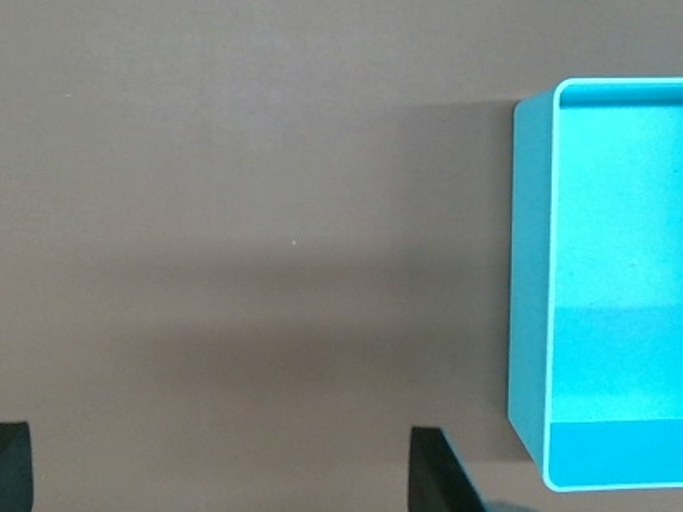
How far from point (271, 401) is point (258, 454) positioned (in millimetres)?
54

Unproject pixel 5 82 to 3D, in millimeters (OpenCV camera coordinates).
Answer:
(-295, -152, 526)

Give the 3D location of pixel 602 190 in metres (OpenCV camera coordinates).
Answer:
(0.234, -0.061, 0.607)

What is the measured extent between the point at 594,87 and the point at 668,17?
5.86 inches

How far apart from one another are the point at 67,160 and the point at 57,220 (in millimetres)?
55

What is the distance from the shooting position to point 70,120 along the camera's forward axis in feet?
1.77

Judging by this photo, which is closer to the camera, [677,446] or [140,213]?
[140,213]

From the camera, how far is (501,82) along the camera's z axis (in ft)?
1.90

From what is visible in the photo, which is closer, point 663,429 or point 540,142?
point 540,142

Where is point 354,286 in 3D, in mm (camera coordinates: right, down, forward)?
(11, 27, 596)

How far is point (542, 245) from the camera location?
1.751 feet

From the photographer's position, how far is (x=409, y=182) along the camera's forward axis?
585mm

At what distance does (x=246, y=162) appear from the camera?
0.56 metres

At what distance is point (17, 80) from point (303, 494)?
462 mm

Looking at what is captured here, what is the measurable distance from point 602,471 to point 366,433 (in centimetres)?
19.8

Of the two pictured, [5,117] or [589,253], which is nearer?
[5,117]

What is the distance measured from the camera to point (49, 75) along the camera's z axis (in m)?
0.53

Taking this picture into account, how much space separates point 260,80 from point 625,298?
0.39 meters

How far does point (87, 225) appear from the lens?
55.6cm

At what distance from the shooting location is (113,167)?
1.806 ft

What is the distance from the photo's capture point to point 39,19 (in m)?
0.52
